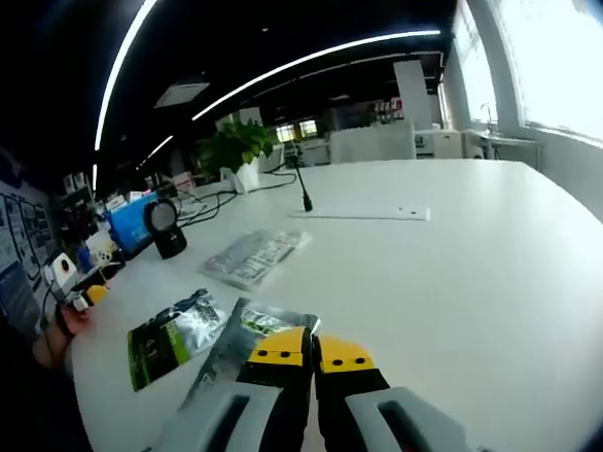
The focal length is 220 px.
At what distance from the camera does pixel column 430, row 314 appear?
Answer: Pixel column 430, row 314 sits about 16.6cm away.
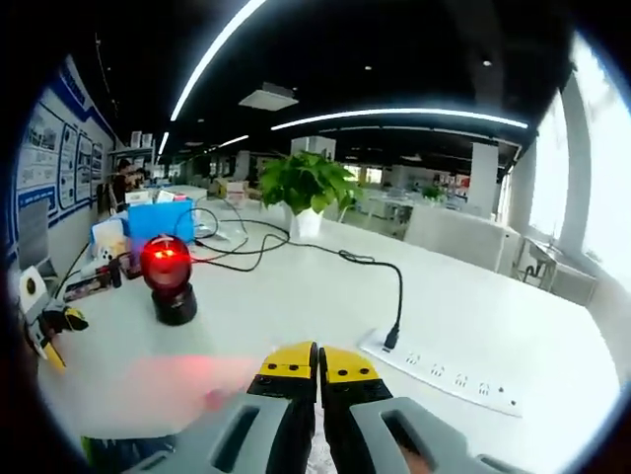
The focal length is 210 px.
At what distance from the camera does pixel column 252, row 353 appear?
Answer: Pixel column 252, row 353 sits about 24.1cm away.
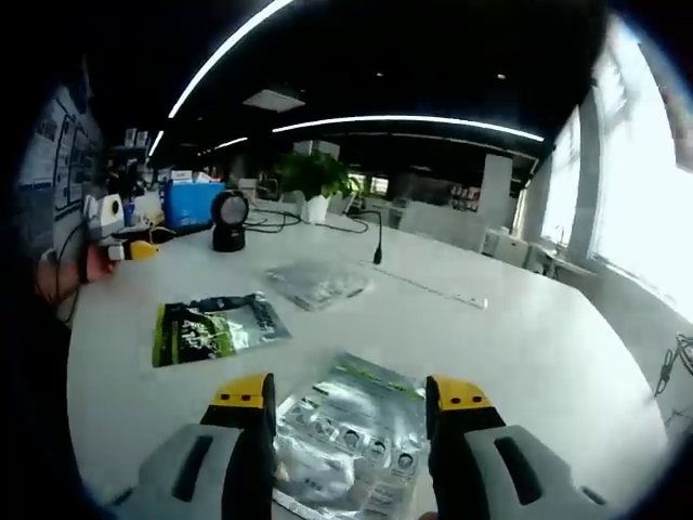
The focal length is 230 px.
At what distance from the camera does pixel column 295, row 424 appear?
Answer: Pixel column 295, row 424 sits about 13.9cm away.
